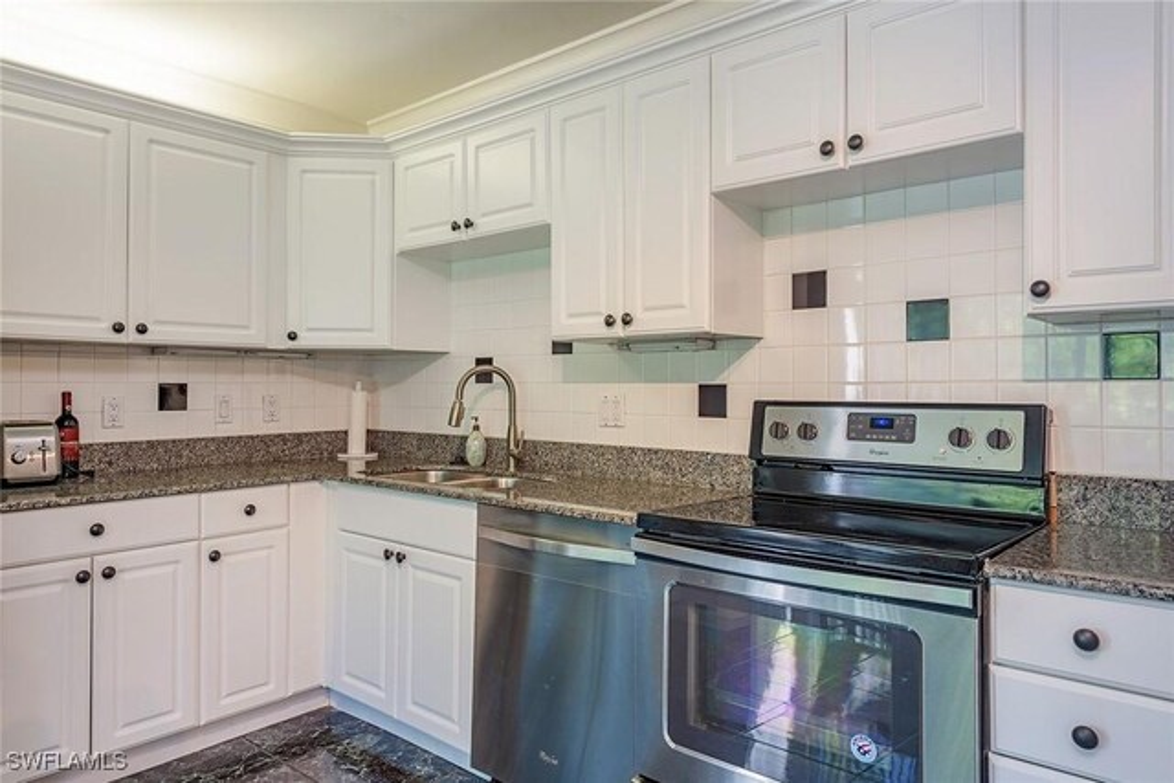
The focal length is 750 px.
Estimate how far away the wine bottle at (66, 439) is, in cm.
254.9
